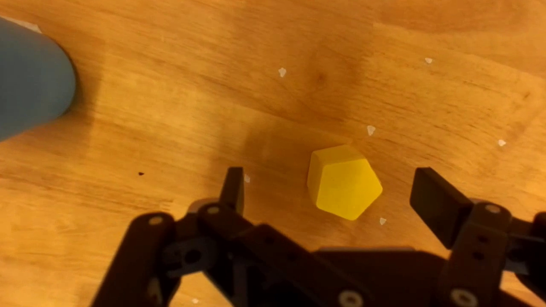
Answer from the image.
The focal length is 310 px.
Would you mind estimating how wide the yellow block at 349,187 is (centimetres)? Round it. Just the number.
5
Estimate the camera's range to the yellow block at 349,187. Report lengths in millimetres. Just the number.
191
